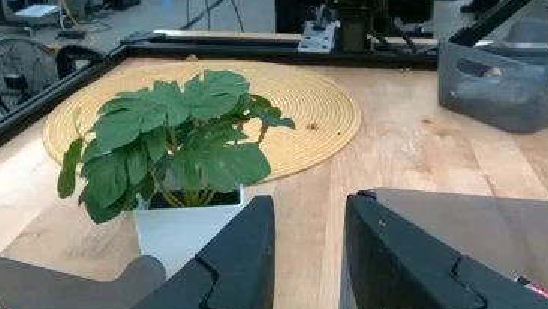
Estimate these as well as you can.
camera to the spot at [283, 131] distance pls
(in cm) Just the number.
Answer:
53.2
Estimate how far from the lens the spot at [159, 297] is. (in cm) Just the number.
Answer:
6.3
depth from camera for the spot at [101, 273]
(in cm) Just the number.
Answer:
34.1
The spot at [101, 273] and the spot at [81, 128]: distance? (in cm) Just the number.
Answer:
25.0
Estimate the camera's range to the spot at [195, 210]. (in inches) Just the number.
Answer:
11.4
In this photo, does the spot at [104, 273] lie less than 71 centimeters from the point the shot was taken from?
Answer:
Yes.
